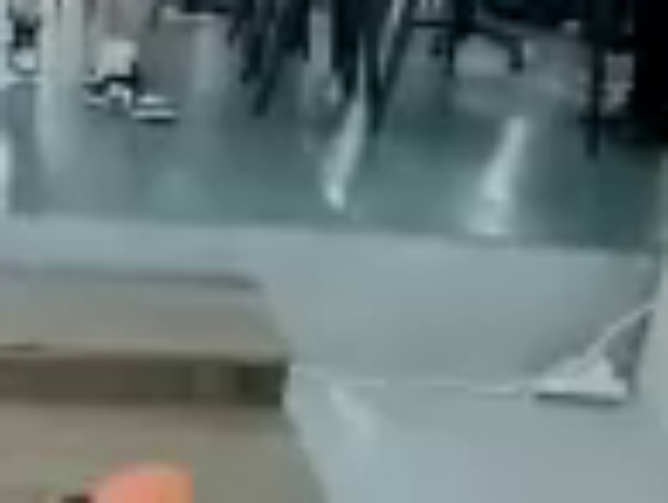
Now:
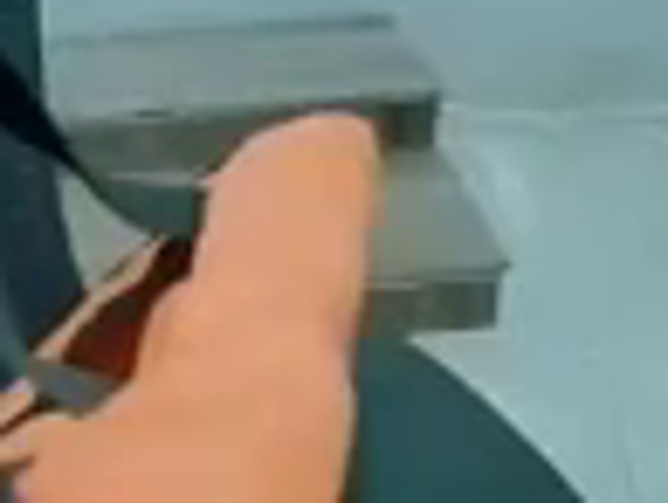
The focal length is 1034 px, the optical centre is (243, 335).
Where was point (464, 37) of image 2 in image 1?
[321, 305]
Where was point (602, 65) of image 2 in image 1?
[447, 340]
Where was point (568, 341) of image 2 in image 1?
out of view
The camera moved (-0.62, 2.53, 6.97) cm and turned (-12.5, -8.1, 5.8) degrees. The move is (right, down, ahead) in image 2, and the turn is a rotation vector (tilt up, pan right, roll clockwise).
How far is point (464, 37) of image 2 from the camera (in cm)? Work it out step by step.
In image 1: (321, 305)
Lens distortion: too large to triangulate
Depth ≈ 183.1 cm
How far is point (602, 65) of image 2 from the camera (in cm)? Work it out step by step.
In image 1: (447, 340)
Lens distortion: too large to triangulate
Depth ≈ 187.0 cm
